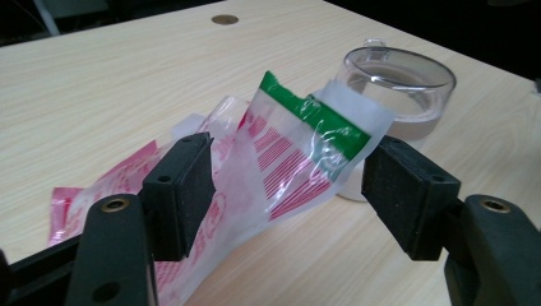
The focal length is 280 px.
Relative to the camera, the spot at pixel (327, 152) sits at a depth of 3.9 in.
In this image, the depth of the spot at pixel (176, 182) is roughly 2.9 in.
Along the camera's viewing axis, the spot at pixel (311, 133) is 4.0 in out.
